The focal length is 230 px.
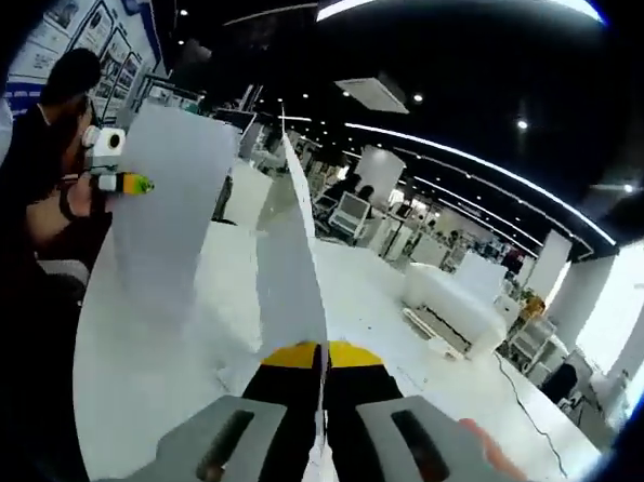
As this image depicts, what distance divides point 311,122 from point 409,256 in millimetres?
4241

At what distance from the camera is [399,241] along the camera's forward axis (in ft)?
13.553

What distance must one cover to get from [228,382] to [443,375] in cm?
49.4

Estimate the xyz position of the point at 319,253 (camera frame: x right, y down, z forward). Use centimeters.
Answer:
(-0.8, 4.8, 86.9)

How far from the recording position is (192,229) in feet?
0.823

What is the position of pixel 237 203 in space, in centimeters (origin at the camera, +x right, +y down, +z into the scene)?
(-82.7, -36.6, 210.8)

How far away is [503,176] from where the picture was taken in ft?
11.855

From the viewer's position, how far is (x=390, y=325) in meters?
0.584

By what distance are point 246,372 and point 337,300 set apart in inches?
13.93

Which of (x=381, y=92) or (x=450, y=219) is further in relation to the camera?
(x=450, y=219)

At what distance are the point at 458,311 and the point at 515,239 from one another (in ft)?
19.037

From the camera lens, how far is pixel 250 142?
3460 millimetres

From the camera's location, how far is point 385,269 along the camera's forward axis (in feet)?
3.507

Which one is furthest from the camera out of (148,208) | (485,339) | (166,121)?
(485,339)

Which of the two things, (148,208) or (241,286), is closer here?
(148,208)

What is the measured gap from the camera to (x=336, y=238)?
3.690m

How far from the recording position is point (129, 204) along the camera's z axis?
0.232 m

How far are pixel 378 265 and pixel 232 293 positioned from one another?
78.1 cm

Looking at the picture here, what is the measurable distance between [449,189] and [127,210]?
20.591 feet

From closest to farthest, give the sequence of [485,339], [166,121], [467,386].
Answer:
[166,121] → [467,386] → [485,339]

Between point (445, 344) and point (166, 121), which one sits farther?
point (445, 344)

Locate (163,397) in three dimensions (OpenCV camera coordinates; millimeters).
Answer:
(-187, 186, 172)

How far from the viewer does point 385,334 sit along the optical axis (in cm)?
53.3
